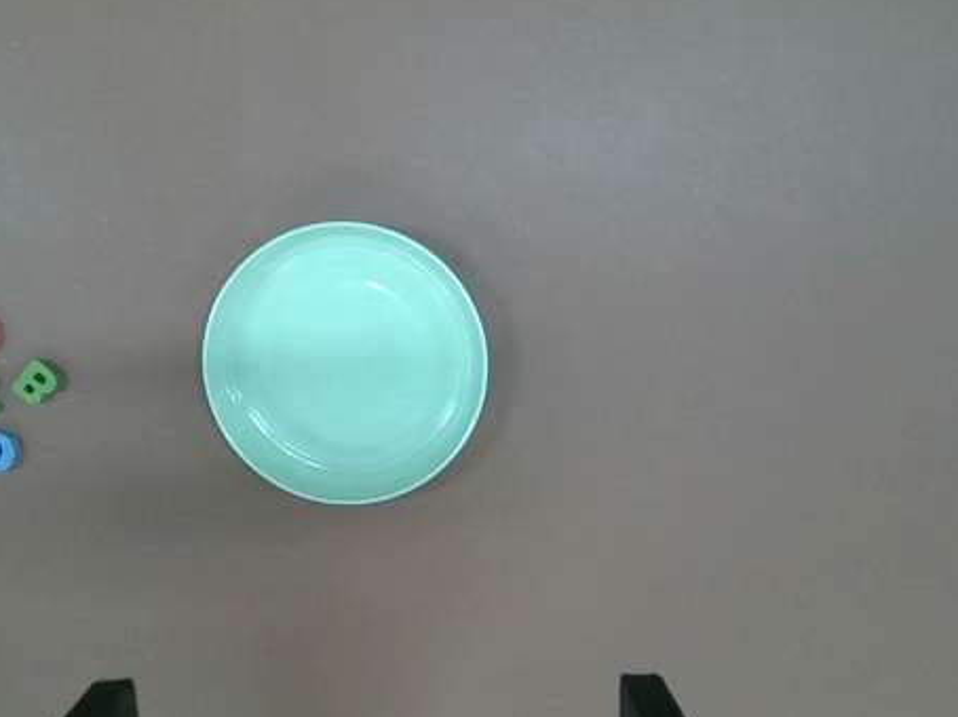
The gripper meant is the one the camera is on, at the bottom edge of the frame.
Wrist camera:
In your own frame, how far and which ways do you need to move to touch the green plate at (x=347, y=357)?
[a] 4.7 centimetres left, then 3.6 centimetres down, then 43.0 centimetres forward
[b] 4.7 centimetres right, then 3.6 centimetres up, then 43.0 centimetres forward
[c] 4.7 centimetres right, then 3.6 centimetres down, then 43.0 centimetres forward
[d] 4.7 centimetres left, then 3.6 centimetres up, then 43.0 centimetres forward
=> [d] 4.7 centimetres left, then 3.6 centimetres up, then 43.0 centimetres forward
